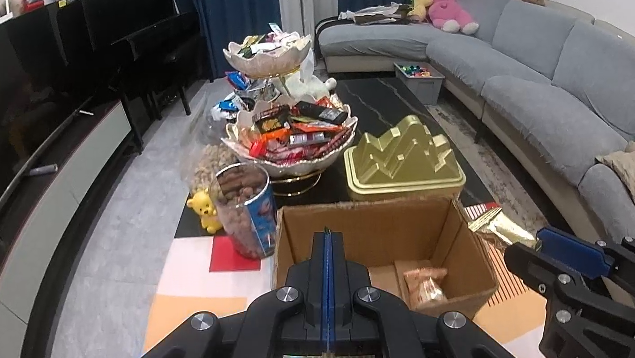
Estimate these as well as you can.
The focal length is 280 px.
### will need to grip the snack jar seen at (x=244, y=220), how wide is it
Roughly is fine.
9cm

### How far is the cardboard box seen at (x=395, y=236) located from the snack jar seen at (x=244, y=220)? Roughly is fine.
22cm

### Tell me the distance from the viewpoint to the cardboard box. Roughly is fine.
38cm

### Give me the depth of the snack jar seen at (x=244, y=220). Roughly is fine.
39cm

